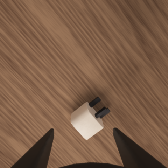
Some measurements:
> How far is the charger seen at <89, 119> displaced sideways from the gripper fingers?
Right by 0.3 in
> Along the line the hand is pointing, how far ahead of the fingertips does the charger seen at <89, 119> lie?
1.1 in
